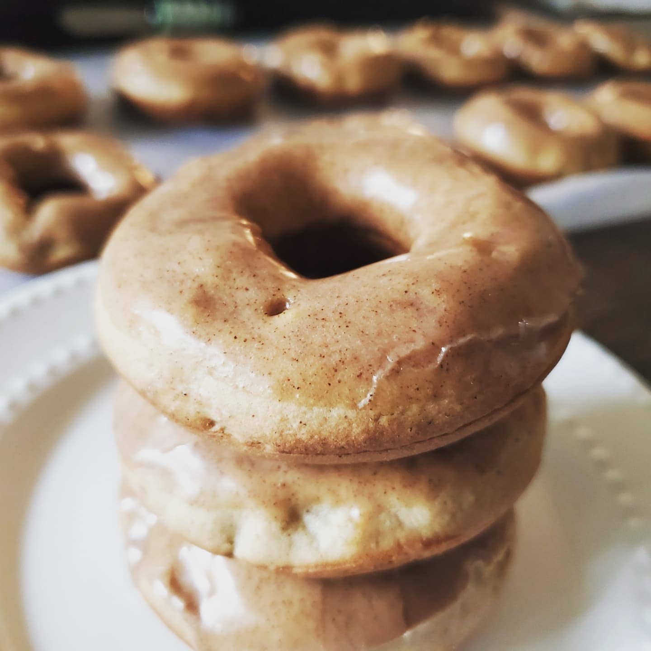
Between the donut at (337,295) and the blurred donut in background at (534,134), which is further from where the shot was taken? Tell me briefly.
Probably the blurred donut in background.
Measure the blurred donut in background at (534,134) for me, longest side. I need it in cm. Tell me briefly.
Roughly 7cm at its longest.
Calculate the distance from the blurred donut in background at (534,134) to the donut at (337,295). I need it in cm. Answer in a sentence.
My estimate is 26cm.
